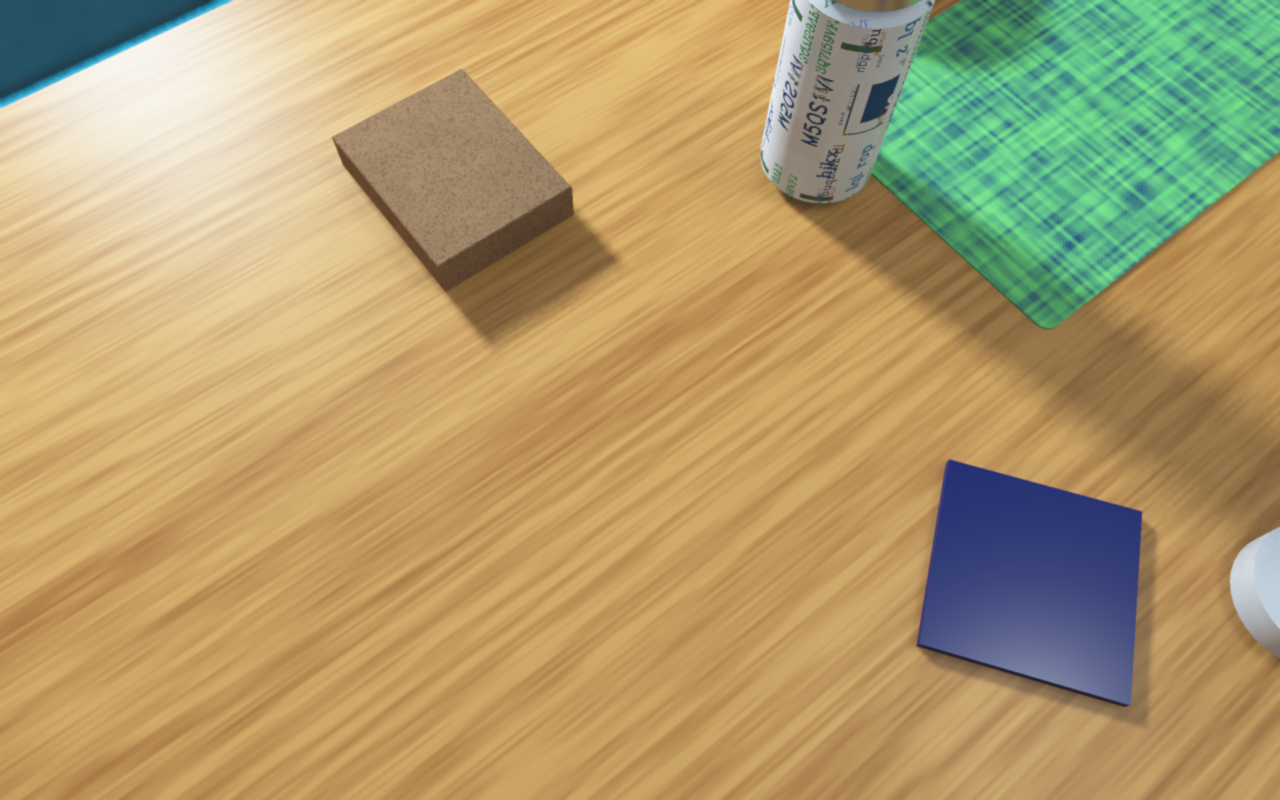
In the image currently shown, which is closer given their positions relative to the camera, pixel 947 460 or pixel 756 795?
pixel 756 795

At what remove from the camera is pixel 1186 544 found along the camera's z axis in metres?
0.463

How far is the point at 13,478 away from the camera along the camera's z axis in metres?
0.465

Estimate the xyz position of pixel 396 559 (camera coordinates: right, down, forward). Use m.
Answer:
(-0.117, 0.076, 0.451)

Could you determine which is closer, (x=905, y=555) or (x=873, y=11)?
(x=873, y=11)

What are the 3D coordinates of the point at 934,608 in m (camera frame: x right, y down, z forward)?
(0.138, 0.097, 0.441)

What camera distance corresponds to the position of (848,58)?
0.444m

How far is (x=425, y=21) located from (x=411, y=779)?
45.5 cm

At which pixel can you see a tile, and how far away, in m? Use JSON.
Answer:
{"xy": [1034, 582], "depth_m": 0.447}

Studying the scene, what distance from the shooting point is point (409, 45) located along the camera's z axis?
0.598 m

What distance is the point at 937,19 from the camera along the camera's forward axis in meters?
0.616

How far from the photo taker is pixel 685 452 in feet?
1.572

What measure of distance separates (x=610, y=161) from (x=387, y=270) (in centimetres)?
14.6

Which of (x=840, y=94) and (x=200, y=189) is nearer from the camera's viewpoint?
(x=840, y=94)

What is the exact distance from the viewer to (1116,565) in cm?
45.2

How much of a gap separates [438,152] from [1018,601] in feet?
1.254

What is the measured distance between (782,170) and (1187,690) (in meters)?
0.328

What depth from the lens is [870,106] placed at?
1.554 feet
